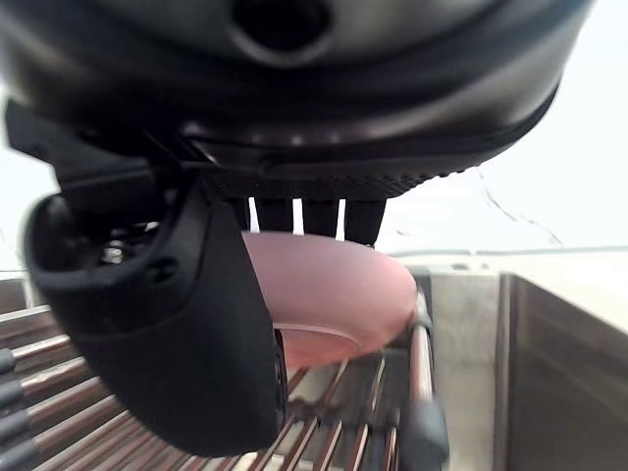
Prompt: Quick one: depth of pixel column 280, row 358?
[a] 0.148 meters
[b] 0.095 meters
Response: [b]

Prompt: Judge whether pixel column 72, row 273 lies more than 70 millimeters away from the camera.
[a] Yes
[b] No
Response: [b]

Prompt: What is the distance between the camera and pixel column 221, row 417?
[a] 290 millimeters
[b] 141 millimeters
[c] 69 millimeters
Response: [c]

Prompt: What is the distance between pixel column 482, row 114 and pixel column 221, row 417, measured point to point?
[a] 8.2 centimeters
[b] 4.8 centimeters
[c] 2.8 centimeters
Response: [a]

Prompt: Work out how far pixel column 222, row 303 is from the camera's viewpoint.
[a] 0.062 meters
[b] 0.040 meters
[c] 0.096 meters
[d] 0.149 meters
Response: [a]

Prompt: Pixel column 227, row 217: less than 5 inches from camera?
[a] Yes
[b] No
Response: [a]

